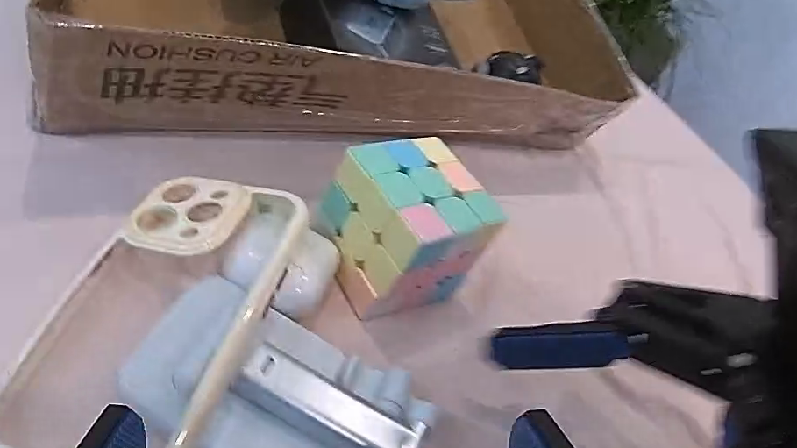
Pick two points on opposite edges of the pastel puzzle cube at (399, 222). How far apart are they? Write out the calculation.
True size ≈ 7.5 cm
Endpoints: (339, 249), (482, 187)
Apparent size = √((482 - 339)² + (249 - 187)²) = 156 px
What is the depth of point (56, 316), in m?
0.198
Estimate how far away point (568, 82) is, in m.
0.466
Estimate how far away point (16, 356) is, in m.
0.186
